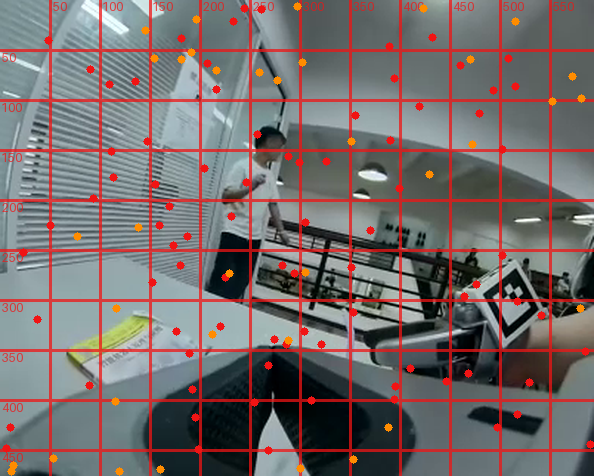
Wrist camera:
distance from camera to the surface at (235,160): 5.3 feet
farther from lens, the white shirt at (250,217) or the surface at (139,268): the white shirt at (250,217)
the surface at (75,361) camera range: 0.7 feet
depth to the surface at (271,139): 5.6 feet
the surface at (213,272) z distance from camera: 5.6 feet
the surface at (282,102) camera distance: 7.4 feet
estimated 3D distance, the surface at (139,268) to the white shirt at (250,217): 3.7 feet
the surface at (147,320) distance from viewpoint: 1.3 feet
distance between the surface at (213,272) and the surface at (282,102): 6.4 feet
